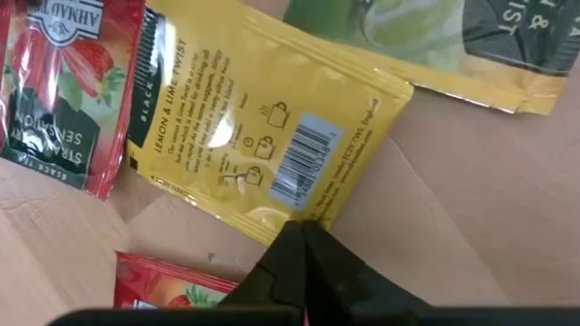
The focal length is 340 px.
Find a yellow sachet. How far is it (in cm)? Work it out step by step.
Location: (266, 111)
Edge pixels: (138, 56), (358, 176)
Size in pixels = √((358 - 138)² + (176 - 56)²) = 251 px
Actual size ≈ 7.1 cm
Distance = focal length · actual size / size in pixels = 340 · 7.1 / 251 = 9.6 cm
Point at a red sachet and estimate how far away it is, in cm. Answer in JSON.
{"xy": [53, 125], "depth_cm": 10.8}
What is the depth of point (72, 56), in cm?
10.3
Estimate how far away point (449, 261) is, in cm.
9.1
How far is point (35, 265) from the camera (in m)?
0.120
